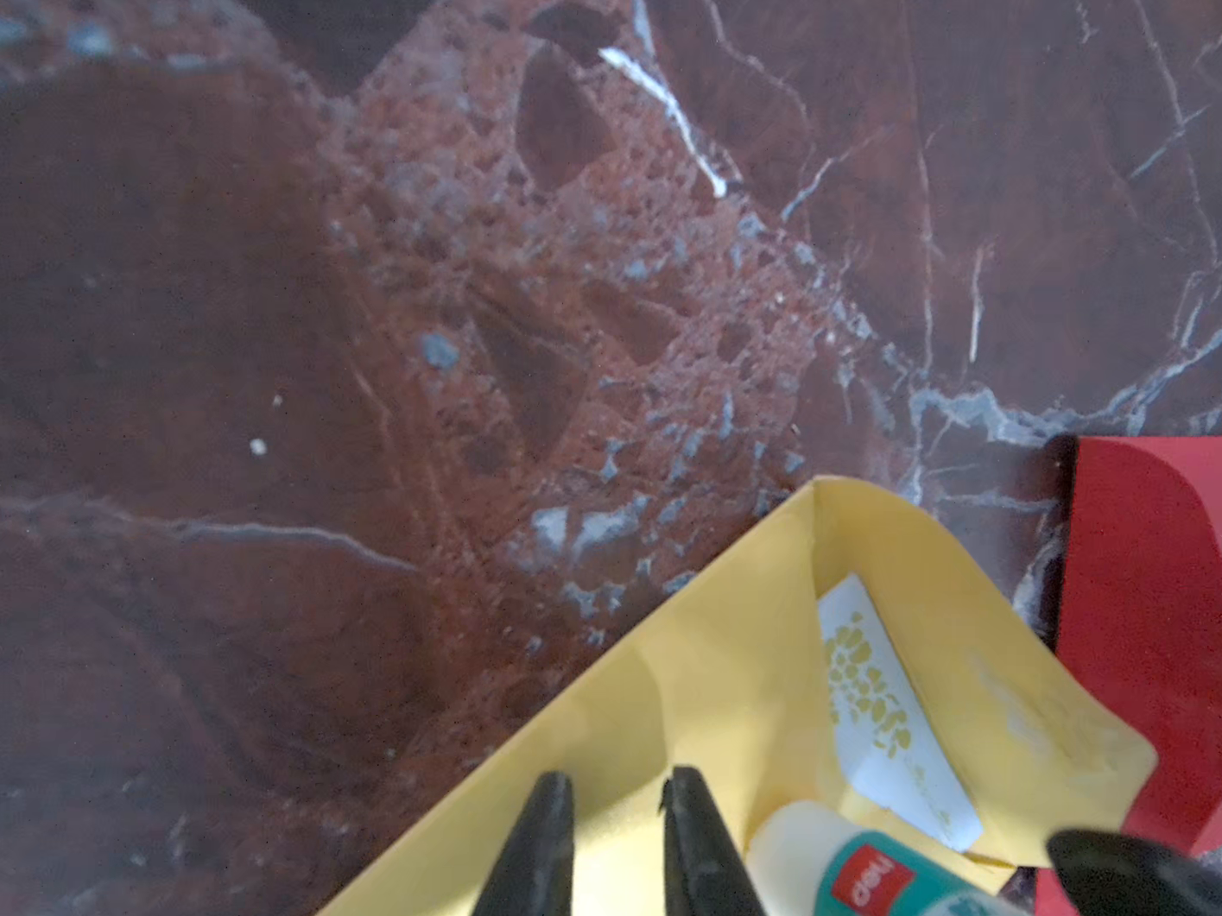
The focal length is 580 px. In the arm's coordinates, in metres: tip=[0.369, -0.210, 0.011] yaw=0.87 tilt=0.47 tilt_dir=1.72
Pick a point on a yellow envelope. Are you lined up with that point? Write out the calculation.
Yellow envelope: pixel (734, 699)
Where the gripper would land: (609, 784)
Error right in the image ≈ 0.023 m
Error up in the image ≈ 0.012 m
Image right, in the arm's axes = (cos(yaw), sin(yaw)) = (cos(0.87), sin(0.87)) = (0.645, 0.764)
Image up, in the arm's axes = (-sin(yaw), cos(yaw)) = (-0.764, 0.645)
Move = error right × image right + error up × image up = 0.023 × (0.645, 0.764) + 0.012 × (-0.764, 0.645) = (0.006, 0.025) m
Goal = tip + move = (0.369, -0.210) + (0.006, 0.025) = (0.375, -0.185) m
Distance to move = √(0.006² + 0.025²) = 0.026 m
Lined up (within 0.02 m)? 0.026 ≥ 0.02, so no
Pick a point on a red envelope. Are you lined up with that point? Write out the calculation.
Red envelope: pixel (1192, 617)
Where the gripper would land: (609, 784)
Error right in the image ≈ 0.122 m
Error up in the image ≈ 0.019 m
Image right, in the arm's axes = (cos(yaw), sin(yaw)) = (cos(0.87), sin(0.87)) = (0.645, 0.764)
Image up, in the arm's axes = (-sin(yaw), cos(yaw)) = (-0.764, 0.645)
Move = error right × image right + error up × image up = 0.122 × (0.645, 0.764) + 0.019 × (-0.764, 0.645) = (0.064, 0.105) m
Goal = tip + move = (0.369, -0.210) + (0.064, 0.105) = (0.433, -0.105) m
Distance to move = √(0.064² + 0.105²) = 0.123 m
Lined up (within 0.02 m)? 0.123 ≥ 0.02, so no
